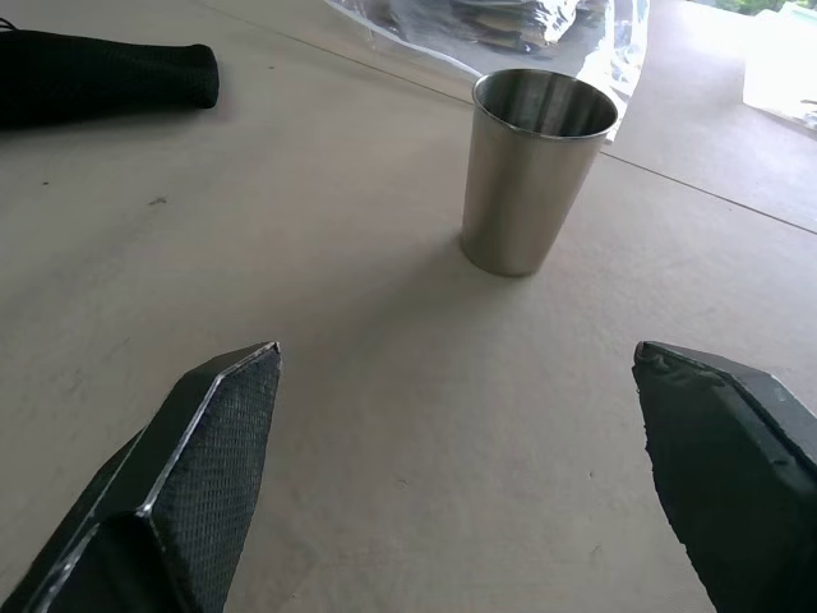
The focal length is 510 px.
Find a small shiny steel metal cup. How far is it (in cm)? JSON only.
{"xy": [532, 173], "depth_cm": 19.8}
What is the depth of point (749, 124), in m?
0.360
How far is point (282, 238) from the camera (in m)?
0.244
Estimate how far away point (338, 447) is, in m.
0.175
